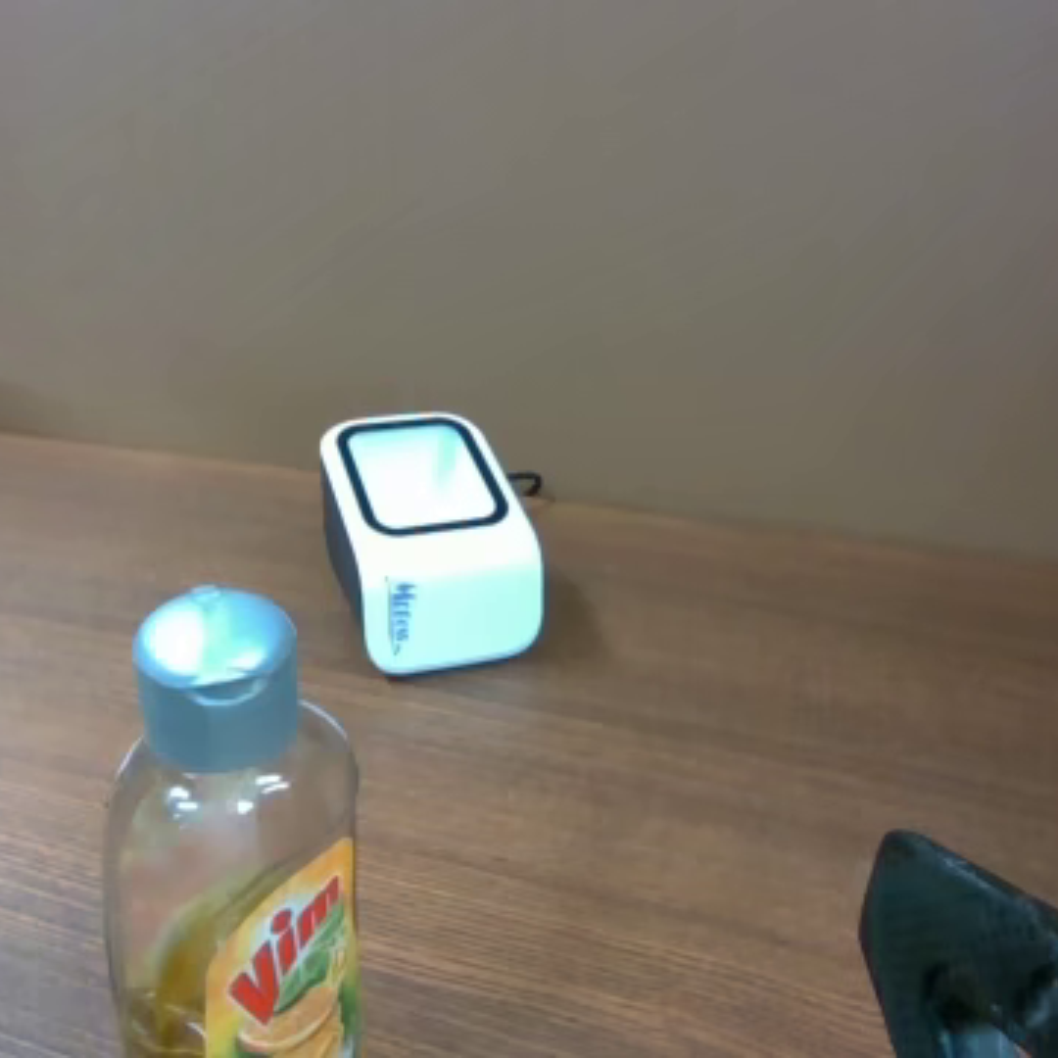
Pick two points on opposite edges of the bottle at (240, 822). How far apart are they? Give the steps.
True span ≈ 5.2 cm
Edges: (106, 824), (353, 821)
Span in the image = √((353 − 106)² + (824 − 821)²) = 247 px
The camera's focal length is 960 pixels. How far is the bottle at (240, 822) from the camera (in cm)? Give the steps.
Distance = focal length × true span ÷ span in the image = 960 × 5.2 ÷ 247 = 20.2 cm
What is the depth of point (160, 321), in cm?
66.6
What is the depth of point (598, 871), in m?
0.343
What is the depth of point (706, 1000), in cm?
29.6
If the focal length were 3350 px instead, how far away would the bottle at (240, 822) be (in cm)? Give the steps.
Distance = focal length × true span ÷ span in the image = 3350 × 5.2 ÷ 247 = 70.5 cm
